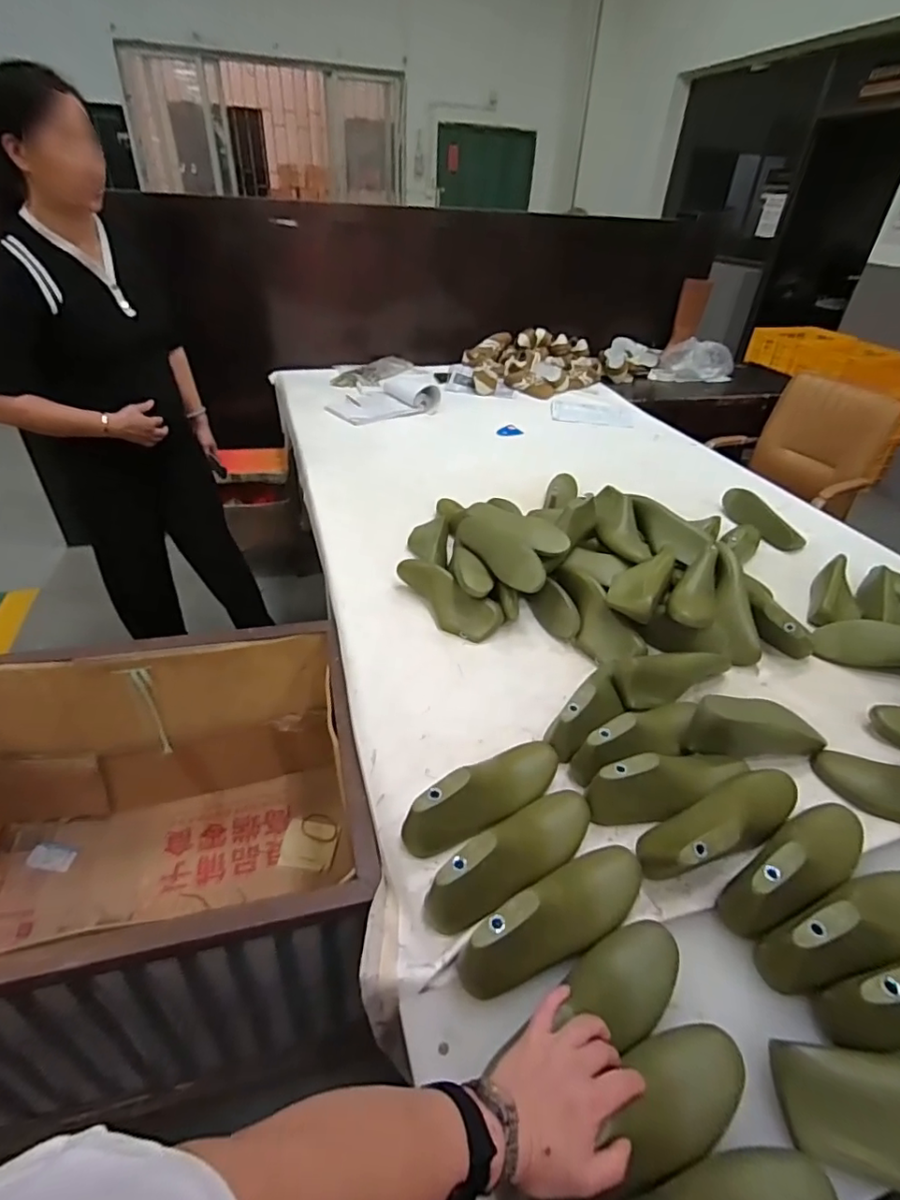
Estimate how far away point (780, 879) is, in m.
0.60
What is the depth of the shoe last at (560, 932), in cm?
59.3
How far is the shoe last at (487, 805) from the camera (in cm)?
70.3
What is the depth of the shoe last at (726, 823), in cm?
67.2
